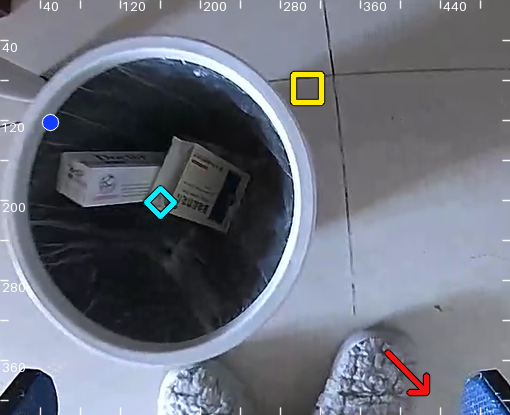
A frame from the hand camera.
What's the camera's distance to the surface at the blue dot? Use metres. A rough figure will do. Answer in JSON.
{"value_m": 0.38}
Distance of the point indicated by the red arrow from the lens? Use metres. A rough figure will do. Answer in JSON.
{"value_m": 0.61}
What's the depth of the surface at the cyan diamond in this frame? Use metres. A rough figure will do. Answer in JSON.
{"value_m": 0.46}
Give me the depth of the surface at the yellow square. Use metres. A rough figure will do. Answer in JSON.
{"value_m": 0.61}
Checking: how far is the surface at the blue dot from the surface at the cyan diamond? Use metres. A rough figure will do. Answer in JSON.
{"value_m": 0.13}
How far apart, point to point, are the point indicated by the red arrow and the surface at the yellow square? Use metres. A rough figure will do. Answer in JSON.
{"value_m": 0.44}
